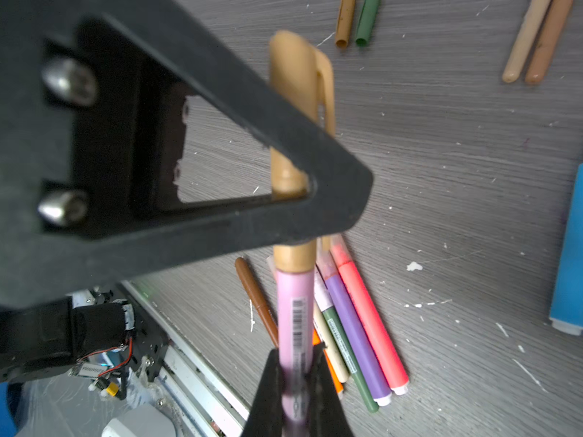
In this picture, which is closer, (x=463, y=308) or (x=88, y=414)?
(x=463, y=308)

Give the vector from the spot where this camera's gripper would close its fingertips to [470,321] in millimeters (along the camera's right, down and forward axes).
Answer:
(128, 18, 79)

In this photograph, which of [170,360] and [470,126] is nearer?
[470,126]

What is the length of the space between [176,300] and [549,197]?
15.63 inches

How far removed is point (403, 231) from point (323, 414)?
16.9 cm

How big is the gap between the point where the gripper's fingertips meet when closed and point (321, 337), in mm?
134

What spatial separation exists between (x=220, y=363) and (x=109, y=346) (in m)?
0.177

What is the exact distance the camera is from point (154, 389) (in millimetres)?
329

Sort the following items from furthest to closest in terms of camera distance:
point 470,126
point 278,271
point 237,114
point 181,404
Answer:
1. point 181,404
2. point 470,126
3. point 278,271
4. point 237,114

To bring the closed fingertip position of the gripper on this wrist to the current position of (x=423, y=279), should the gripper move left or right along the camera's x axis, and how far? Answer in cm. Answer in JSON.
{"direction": "right", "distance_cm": 10.4}

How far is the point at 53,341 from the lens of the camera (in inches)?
11.00

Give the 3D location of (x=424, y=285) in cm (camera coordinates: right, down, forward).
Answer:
(10.5, 5.0, 19.0)

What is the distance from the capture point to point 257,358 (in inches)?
10.28

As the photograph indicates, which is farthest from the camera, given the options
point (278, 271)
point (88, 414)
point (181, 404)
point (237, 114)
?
point (88, 414)

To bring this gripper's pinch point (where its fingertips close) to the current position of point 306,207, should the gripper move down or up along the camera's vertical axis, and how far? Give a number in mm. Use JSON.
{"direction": "up", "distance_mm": 54}

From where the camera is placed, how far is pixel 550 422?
146 millimetres

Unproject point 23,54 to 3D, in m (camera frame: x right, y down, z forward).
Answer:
(-0.043, -0.025, 0.040)

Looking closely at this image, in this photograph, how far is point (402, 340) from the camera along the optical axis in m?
0.193

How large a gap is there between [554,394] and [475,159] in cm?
15.0

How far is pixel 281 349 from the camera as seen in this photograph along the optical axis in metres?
0.081

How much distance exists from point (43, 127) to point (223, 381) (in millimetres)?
307

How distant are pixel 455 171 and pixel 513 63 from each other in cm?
7.8

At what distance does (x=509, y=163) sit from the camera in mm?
174

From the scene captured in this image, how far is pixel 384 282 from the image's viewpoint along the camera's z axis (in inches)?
8.09

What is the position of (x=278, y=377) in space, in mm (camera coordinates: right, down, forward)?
(-4, 47, 77)

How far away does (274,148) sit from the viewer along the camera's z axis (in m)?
0.056

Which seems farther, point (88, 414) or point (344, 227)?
point (88, 414)
